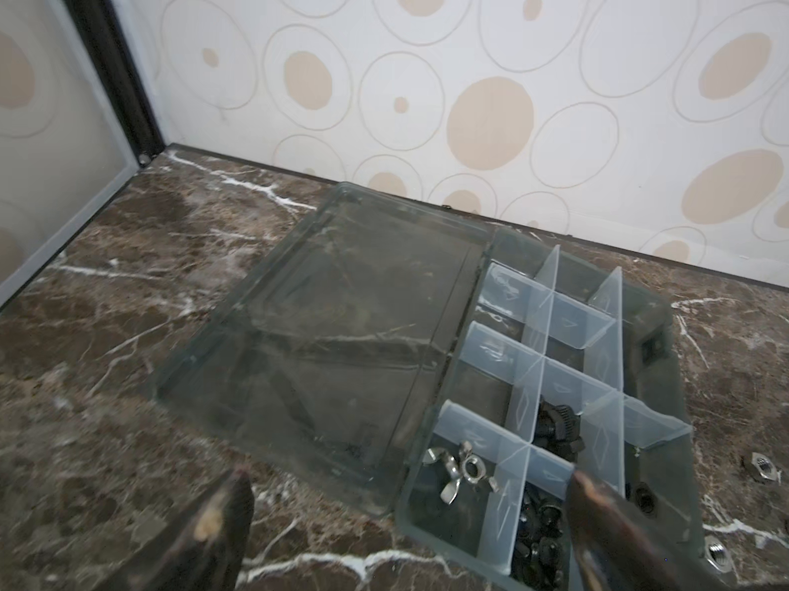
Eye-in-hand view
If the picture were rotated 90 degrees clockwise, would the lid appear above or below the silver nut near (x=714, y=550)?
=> Above
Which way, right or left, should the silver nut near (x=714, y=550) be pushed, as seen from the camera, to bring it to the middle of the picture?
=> Left
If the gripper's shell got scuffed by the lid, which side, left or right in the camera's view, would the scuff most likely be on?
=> Left
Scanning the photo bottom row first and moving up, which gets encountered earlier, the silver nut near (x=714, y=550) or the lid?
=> The silver nut
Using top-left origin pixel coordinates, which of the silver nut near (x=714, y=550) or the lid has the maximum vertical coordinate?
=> The silver nut
